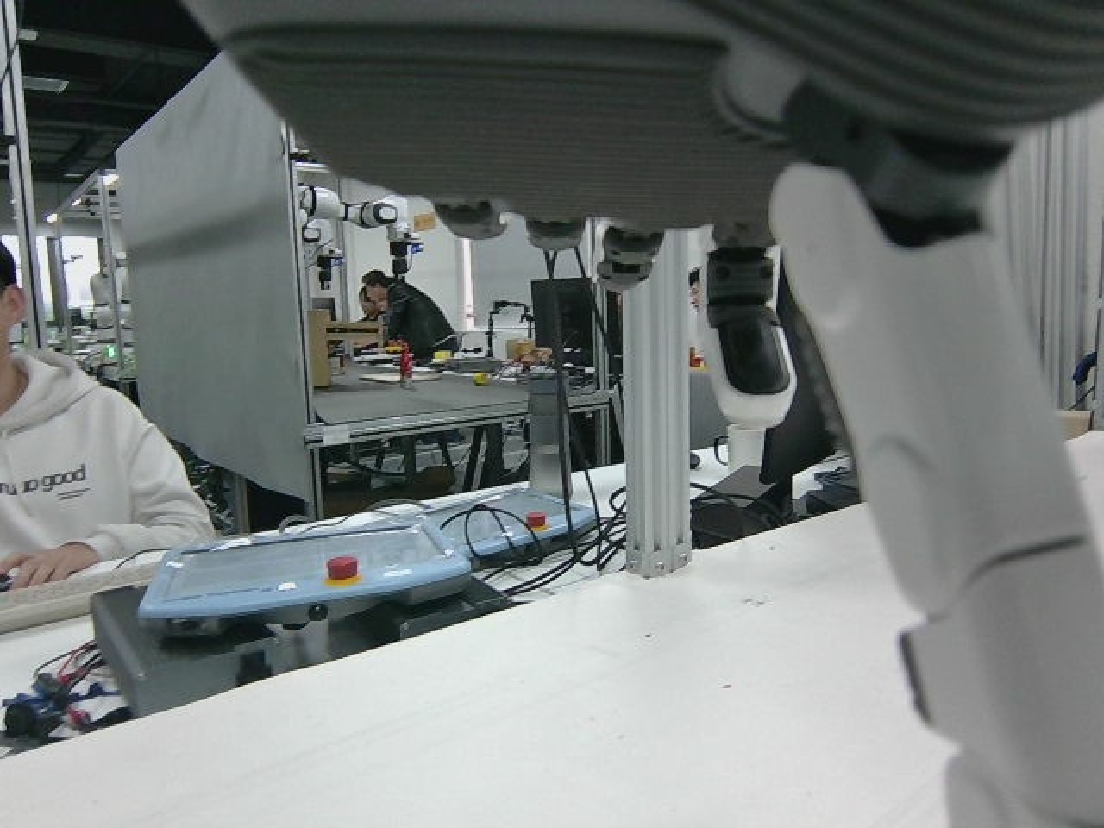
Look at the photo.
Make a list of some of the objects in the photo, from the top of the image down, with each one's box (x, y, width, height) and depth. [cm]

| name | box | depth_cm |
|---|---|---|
| aluminum profile post | [623, 233, 67, 345] | 74.4 |
| white keyboard | [0, 562, 160, 71] | 92.3 |
| gray metal box | [91, 586, 194, 130] | 65.2 |

